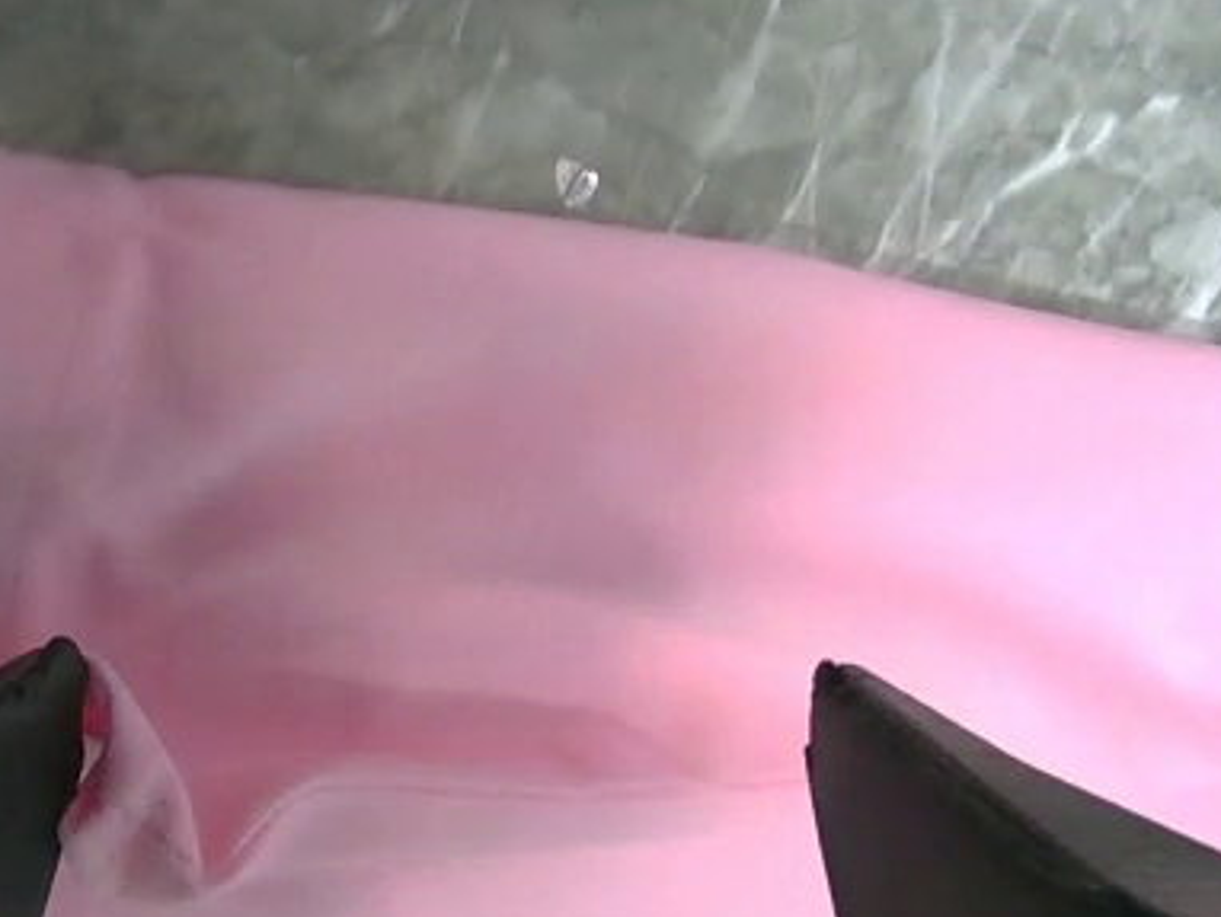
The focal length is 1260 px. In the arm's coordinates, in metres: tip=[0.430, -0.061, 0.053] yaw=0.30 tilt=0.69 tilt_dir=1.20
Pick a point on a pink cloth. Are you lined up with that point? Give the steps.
Pink cloth: at (458, 528)
Where the gripper would land if lowered vertically: (320, 558)
Gap right in the picture ≈ 0.023 m
Gap up in the picture ≈ 0.001 m
Picture right, in the arm's axes = (cos(yaw), sin(yaw)) = (cos(0.30), sin(0.30)) = (0.955, 0.296)
Picture up, in the arm's axes = (-sin(yaw), cos(yaw)) = (-0.296, 0.955)
Move = gap right * picture right + gap up * picture up = 0.023 * (0.955, 0.296) + 0.001 * (-0.296, 0.955) = (0.022, 0.008) m
New position = tip + move = (0.430, -0.061) + (0.022, 0.008) = (0.452, -0.053) m
Length of the move = sqrt(0.022^2 + 0.008^2) = 0.023 m
Lined up (within 0.02 m)? 0.023 >= 0.02, so no
